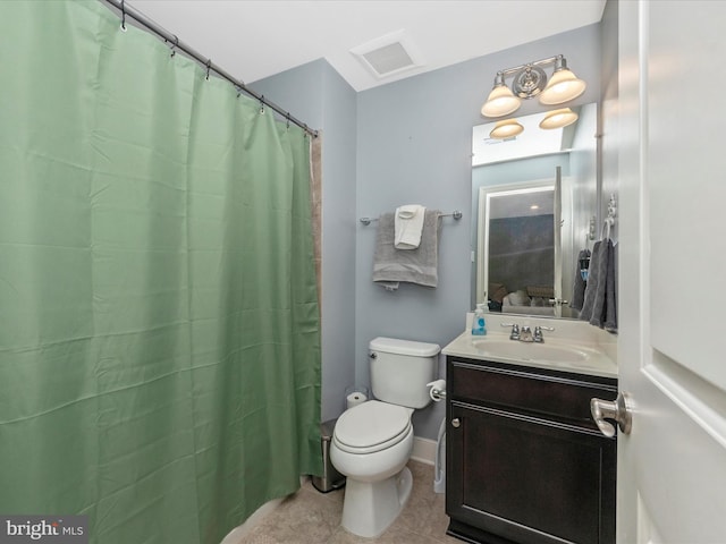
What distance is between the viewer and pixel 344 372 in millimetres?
2035

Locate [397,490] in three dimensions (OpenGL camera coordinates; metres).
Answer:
(0.18, -1.11, -1.62)

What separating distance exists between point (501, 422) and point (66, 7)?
1.94m

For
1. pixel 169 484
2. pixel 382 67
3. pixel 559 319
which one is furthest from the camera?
pixel 382 67

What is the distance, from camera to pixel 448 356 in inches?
55.3

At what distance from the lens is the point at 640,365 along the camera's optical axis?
48 centimetres

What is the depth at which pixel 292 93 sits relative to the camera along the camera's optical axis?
1947mm

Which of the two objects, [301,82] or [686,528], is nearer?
[686,528]

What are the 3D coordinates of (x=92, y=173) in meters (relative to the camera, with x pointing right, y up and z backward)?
(-0.77, 0.28, -0.90)

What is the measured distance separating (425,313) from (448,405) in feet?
2.09

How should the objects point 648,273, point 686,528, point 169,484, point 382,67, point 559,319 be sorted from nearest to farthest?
point 686,528
point 648,273
point 169,484
point 559,319
point 382,67

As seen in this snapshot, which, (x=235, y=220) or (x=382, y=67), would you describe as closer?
(x=235, y=220)

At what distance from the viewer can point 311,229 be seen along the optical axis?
1.78 m

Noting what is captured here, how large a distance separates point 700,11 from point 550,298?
4.99 ft

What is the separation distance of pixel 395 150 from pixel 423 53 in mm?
530

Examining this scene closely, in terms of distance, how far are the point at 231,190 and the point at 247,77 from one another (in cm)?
121

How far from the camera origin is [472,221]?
1822mm

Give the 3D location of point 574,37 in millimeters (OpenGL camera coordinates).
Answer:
(1068, 1182, -1604)

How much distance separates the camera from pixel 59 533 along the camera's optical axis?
2.73 ft

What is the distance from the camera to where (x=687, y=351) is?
0.33 metres

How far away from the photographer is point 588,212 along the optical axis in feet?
5.05

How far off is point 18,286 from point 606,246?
1832 mm
